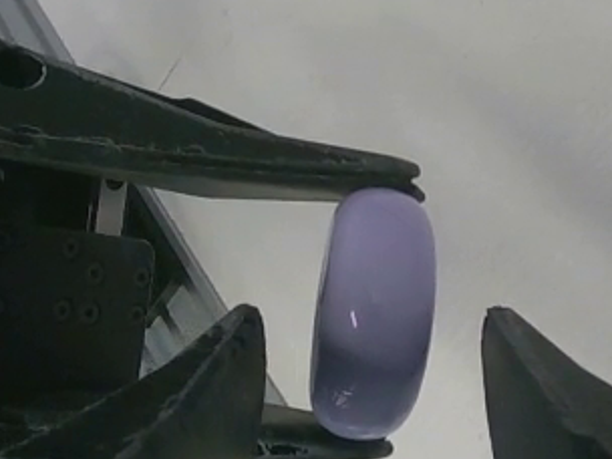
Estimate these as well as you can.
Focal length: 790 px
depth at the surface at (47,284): 0.189 meters
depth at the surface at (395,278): 0.136 meters
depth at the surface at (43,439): 0.087 meters
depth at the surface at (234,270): 0.492 meters
